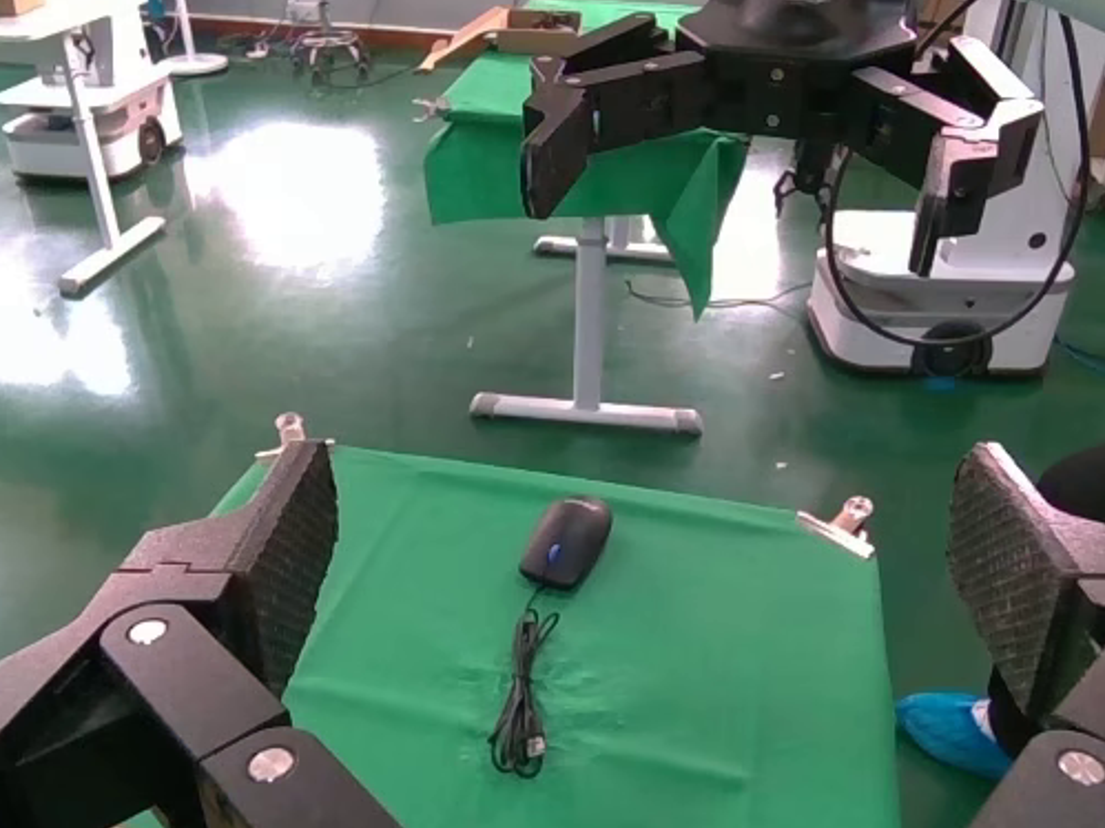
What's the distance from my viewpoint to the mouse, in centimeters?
85.1
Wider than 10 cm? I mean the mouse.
No.
